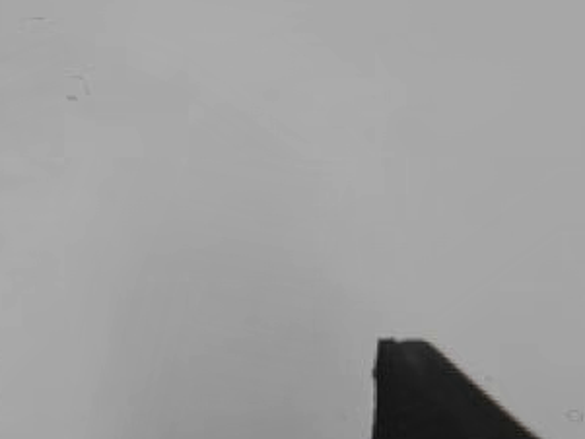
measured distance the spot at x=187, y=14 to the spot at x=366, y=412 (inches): 9.4
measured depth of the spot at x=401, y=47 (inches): 19.8
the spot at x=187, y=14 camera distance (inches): 19.8
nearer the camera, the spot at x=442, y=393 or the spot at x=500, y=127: spot at x=442, y=393
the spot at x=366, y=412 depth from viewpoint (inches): 14.7
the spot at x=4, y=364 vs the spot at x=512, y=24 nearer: spot at x=4, y=364
